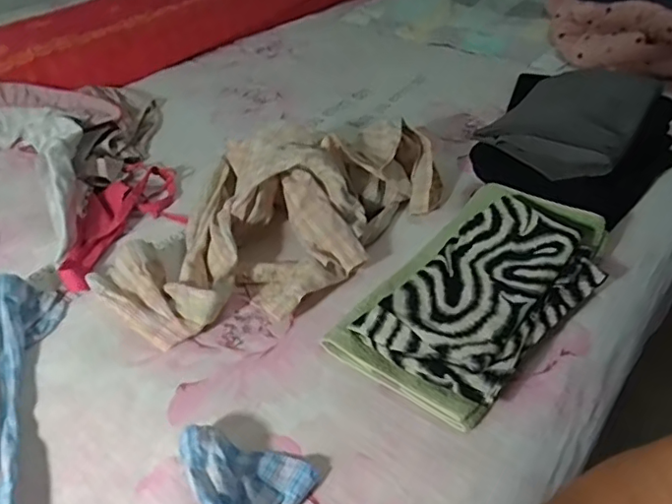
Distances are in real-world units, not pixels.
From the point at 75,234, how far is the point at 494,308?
53.2 centimetres

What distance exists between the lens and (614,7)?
3.455ft

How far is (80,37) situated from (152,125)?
0.290 metres

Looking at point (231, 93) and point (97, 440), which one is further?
point (231, 93)

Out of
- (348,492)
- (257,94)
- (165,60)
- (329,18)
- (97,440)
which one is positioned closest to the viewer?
(348,492)

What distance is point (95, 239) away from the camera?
75.3 centimetres

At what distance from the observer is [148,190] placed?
0.866 metres

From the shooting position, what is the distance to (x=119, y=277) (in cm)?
68.6

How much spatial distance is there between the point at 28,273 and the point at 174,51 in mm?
747

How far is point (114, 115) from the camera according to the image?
1.001m

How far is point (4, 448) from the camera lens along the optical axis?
0.510 metres

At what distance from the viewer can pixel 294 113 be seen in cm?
112.4

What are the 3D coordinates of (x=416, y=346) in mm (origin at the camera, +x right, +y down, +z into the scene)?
(80, 93, 555)

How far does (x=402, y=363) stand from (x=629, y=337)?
29.1 centimetres

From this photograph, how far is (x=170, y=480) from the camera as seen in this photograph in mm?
495

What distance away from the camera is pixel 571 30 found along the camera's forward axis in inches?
44.88

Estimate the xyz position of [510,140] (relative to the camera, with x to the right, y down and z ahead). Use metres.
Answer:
(0.229, -0.147, 0.737)

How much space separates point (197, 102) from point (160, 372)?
0.679m

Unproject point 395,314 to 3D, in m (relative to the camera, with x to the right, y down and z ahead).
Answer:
(0.062, 0.065, 0.589)

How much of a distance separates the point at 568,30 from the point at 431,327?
2.832ft

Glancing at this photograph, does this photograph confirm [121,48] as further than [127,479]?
Yes

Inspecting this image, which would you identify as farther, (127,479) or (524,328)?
(524,328)

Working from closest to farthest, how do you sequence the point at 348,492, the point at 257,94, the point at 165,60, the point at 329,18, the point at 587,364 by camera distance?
1. the point at 348,492
2. the point at 587,364
3. the point at 257,94
4. the point at 165,60
5. the point at 329,18
